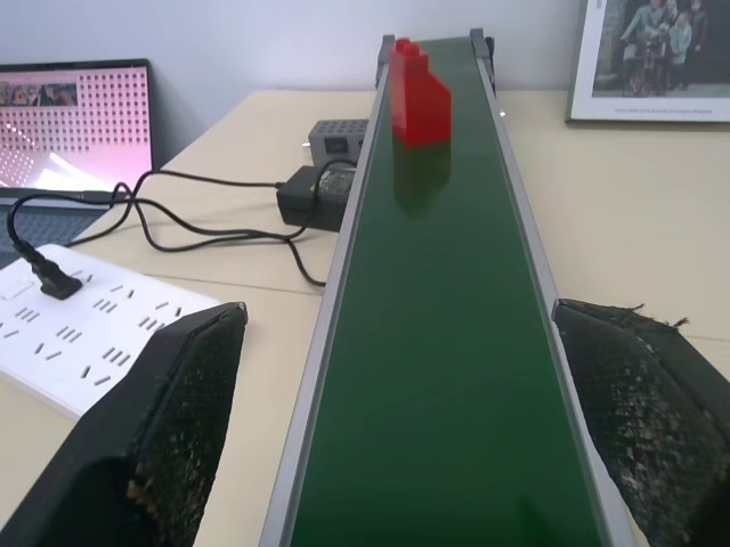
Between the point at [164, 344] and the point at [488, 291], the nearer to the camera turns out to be the point at [164, 344].
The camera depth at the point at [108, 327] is 282mm.
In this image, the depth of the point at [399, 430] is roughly 149mm.
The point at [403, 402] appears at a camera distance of 157mm.
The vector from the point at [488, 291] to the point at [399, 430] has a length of 75mm.
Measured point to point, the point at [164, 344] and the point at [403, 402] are 100mm apart.
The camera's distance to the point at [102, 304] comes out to 303mm.
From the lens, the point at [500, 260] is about 209mm away.
